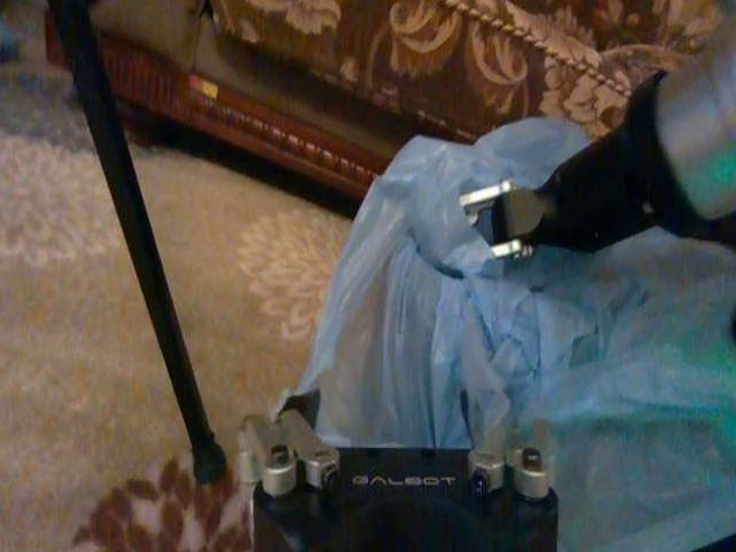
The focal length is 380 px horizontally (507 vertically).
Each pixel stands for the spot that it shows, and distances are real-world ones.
straight-line distance pixel (385, 250) to pixel (289, 197)	72.4 centimetres
foreground pick, pixel (385, 250) vs pixel (39, 81)	Pixel (385, 250)
pixel (192, 262) depth	65.6 centimetres
depth to pixel (259, 316)	62.8 centimetres
pixel (10, 269) distance from pixel (39, 81)	57.1 centimetres
